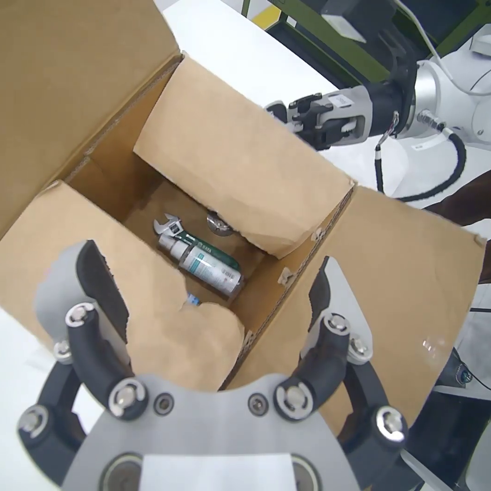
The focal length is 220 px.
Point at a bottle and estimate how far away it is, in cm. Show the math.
Position in the image: (209, 270)
Endpoints: (159, 238), (238, 287)
Size in pixels = sqrt((238 - 159)^2 + (287 - 238)^2) = 93 px
True size ≈ 13.6 cm
Distance = focal length * true size / size in pixels = 220 * 13.6 / 93 = 32.2 cm
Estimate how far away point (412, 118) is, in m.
0.22
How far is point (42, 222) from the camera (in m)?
0.20
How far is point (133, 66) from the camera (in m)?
0.21
